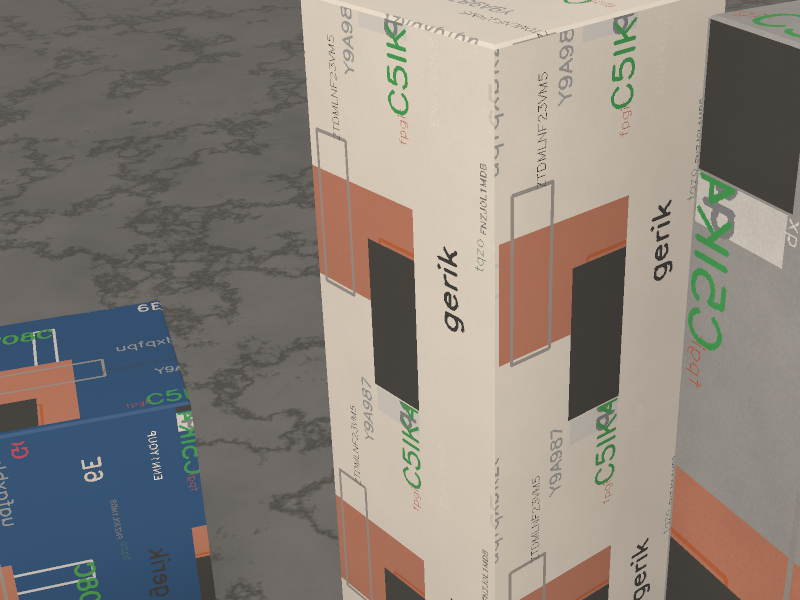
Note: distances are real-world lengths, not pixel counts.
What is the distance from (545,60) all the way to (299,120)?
1.975 ft

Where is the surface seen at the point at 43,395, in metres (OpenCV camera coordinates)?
(-0.110, 0.029, 0.387)

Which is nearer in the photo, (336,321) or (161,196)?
(336,321)

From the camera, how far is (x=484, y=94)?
260 millimetres

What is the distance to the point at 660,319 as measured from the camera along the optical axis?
1.055 feet

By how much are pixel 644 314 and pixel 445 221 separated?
0.211ft

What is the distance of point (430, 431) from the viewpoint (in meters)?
0.317

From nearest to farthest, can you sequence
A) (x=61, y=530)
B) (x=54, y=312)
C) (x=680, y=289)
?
(x=680, y=289), (x=61, y=530), (x=54, y=312)

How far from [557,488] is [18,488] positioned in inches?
6.49

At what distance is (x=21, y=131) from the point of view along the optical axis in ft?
2.797

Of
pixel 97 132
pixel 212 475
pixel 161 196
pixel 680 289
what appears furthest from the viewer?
pixel 97 132

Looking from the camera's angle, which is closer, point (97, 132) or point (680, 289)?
point (680, 289)

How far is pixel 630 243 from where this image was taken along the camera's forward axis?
30.3 cm

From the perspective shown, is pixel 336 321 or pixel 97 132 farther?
pixel 97 132

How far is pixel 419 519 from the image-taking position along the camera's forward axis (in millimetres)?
335

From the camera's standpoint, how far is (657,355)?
1.071 feet

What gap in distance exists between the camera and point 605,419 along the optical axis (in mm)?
321

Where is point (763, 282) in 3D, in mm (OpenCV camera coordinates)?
(74, -4, 256)

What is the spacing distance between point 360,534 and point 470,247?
0.119 metres

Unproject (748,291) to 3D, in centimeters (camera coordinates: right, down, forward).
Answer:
(7.3, -0.2, 26.1)

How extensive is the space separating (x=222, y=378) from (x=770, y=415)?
1.055ft

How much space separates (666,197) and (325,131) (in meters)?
0.085

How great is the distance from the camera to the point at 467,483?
0.311 metres
